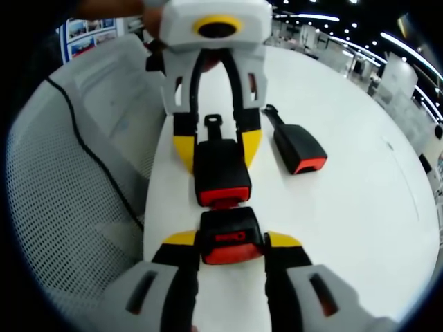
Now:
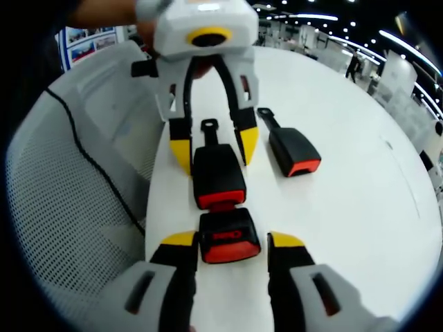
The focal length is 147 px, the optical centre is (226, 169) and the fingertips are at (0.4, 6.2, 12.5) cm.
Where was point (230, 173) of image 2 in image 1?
[235, 169]
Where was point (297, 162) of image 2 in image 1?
[303, 159]
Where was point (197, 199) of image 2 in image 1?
[198, 196]
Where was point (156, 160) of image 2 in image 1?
[155, 157]
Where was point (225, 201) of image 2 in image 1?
[228, 198]
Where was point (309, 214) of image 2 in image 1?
[315, 213]
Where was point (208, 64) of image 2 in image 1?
[216, 59]
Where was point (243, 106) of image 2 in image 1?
[248, 106]
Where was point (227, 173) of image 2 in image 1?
[231, 169]
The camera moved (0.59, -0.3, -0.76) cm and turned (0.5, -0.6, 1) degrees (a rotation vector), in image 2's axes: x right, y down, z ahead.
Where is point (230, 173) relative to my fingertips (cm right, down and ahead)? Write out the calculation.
Match in image 1: (235, 169)
Lens distortion: small
With the camera's turn undone = (235, 169) rotated by (-0.5, 0.6, -1) degrees = (237, 170)
Shift in x = 237 - 230 = 7 px, too small to triangulate
Depth: about 14.1 cm
Right of the camera = (x - centre x) * depth / focal length = (230 - 226) * 14.1 / 147 = 0.4 cm
Down from the camera = (y - centre y) * depth / focal length = (173 - 169) * 14.1 / 147 = 0.4 cm
From the fingertips = (right, down, depth) - fingertips = (0.4, 0.4, 14.1) - (0.4, 6.2, 12.5) = (0.0, -5.8, 1.6) cm
Is that point where the fingertips would close? no
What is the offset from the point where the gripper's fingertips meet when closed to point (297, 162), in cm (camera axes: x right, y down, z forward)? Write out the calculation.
Match in image 1: (303, 159)
Lens distortion: small
With the camera's turn undone = (303, 159) rotated by (-0.5, 0.6, -1) degrees = (305, 159)
Shift in x = 305 - 297 = 8 px, too small to triangulate
Depth: about 15.0 cm
Right of the camera: about 7.9 cm
Down from the camera: about -0.9 cm
From the fingertips = (right, down, depth) - fingertips = (7.9, -0.9, 15.0) - (0.4, 6.2, 12.5) = (7.5, -7.1, 2.5) cm
Is that point where the fingertips would close? no
